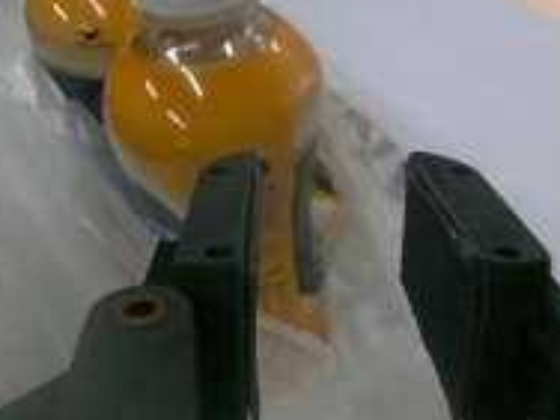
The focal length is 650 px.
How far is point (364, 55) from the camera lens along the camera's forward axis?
15.23 inches

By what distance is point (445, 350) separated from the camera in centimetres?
8.6

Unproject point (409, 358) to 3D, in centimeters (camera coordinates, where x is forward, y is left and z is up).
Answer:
(24.4, -4.8, -5.5)

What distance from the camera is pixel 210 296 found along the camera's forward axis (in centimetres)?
7.6

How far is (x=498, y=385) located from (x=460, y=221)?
0.020 meters

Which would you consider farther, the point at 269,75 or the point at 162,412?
the point at 269,75

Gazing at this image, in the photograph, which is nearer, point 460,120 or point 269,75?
point 269,75

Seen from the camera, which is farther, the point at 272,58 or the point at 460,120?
the point at 460,120

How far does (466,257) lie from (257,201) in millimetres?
31

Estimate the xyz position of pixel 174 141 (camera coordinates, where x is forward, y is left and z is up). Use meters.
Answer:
(0.151, 0.025, 0.016)

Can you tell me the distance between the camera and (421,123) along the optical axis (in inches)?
13.43

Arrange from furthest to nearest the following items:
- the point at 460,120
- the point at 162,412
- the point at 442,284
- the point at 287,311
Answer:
the point at 460,120 > the point at 287,311 > the point at 442,284 > the point at 162,412

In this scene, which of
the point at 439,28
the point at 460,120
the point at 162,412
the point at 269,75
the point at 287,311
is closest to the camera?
the point at 162,412

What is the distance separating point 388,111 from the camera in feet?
1.146

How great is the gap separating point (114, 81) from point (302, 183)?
0.181 feet

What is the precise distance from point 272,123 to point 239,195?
0.212 feet

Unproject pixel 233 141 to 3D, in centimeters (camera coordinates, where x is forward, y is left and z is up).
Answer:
(15.2, 1.1, 1.6)

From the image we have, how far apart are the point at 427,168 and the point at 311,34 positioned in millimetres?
327

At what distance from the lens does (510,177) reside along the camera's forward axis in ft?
1.021

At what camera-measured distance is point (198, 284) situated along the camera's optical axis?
2.99 inches

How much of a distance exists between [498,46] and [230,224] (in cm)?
34.4

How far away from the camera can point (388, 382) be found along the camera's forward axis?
23.9 centimetres

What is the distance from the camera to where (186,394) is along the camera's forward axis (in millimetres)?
58
